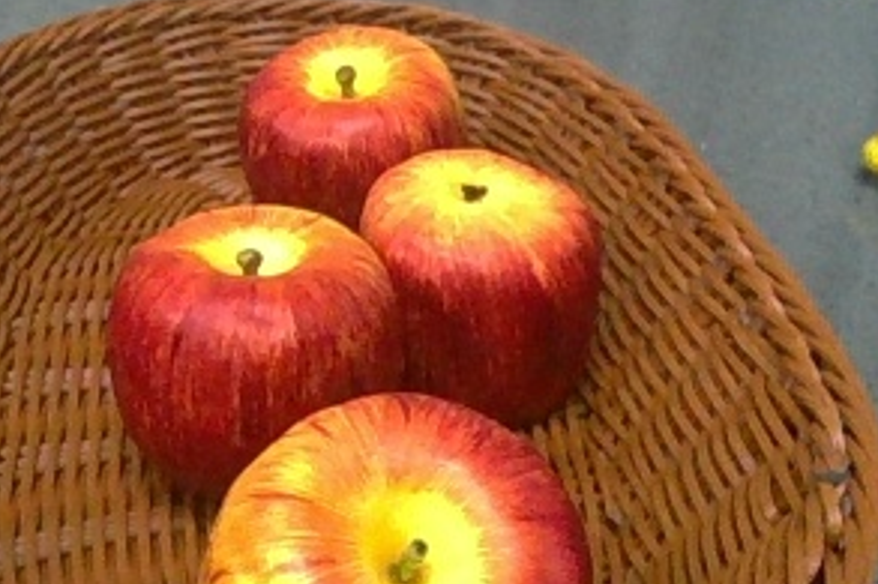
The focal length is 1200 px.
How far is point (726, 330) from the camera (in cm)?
28.9
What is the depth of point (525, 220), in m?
0.304
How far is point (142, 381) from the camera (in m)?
0.271
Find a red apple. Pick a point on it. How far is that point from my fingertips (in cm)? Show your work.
Where the fingertips would meet: at (408, 473), depth ≈ 10.2 cm
Red apple: at (349, 100), depth ≈ 35.3 cm
Ahead = object depth - fingertip depth = 35.3 - 10.2 = 25.1 cm
Right of the fingertips ≈ 0.4 cm
Down from the fingertips ≈ -5.7 cm
Total distance = √(ahead² + right² + down²) = √(25.1² + 0.4² + (-5.7)²) = 25.7 cm
